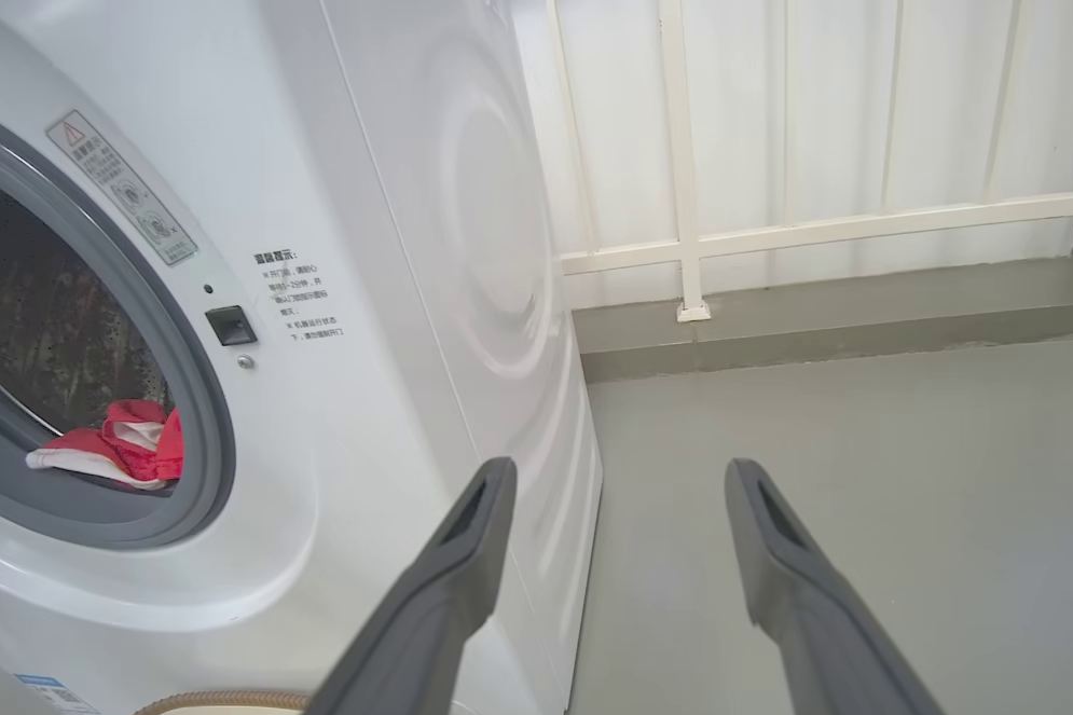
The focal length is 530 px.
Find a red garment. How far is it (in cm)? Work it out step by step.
Pixel: (132, 451)
Endpoints: (101, 476), (115, 402)
Apparent size = sqrt((115 - 101)^2 + (476 - 402)^2) = 75 px
Actual size: about 6.3 cm
Depth = focal length * actual size / apparent size = 530 * 6.3 / 75 = 44.5 cm
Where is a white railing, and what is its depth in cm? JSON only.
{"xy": [620, 257], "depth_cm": 102.5}
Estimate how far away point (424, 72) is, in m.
0.330
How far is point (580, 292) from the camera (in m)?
1.151
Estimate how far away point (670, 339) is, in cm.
102.8
